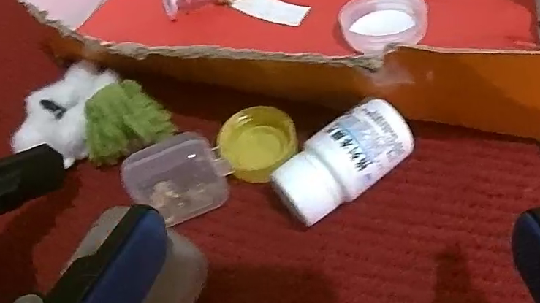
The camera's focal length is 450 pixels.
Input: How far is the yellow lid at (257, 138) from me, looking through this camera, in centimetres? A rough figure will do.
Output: 17
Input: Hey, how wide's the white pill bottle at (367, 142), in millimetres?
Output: 25
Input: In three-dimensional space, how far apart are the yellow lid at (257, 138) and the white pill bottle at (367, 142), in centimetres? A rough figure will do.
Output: 5
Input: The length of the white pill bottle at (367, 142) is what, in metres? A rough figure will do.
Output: 0.05
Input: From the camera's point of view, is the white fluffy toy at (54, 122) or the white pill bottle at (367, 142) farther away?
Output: white fluffy toy
